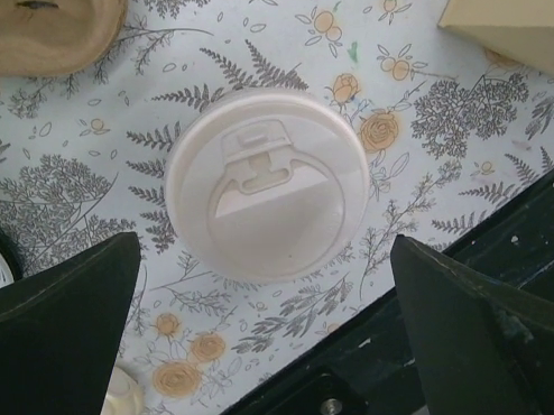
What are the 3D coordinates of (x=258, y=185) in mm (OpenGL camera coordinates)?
(-8, 9, -179)

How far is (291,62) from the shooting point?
0.276 metres

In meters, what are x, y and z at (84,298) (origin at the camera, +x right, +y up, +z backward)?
(-0.047, -0.022, -0.107)

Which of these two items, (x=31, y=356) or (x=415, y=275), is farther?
(x=415, y=275)

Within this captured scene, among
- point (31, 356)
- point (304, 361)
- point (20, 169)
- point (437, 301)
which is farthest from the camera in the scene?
point (304, 361)

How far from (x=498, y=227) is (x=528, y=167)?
0.052 m

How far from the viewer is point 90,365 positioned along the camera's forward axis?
111 mm

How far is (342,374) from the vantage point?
390mm

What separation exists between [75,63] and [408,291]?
7.01 inches

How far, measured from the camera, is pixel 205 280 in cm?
33.2

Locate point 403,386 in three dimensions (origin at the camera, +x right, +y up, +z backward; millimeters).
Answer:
(115, -163, -407)

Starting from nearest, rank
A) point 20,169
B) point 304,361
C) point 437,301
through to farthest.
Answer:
point 437,301, point 20,169, point 304,361

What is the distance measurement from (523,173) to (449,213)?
0.206 feet

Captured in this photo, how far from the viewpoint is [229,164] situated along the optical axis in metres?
0.171

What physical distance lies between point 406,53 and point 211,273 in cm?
20.6

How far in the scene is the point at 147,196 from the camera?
0.299m

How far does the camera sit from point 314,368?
1.261ft

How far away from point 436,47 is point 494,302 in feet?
0.786

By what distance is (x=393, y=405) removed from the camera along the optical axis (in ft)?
1.363

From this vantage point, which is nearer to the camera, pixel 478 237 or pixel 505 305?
pixel 505 305

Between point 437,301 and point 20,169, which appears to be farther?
point 20,169

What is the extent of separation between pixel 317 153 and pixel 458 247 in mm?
225

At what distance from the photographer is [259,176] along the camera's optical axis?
17.7 centimetres
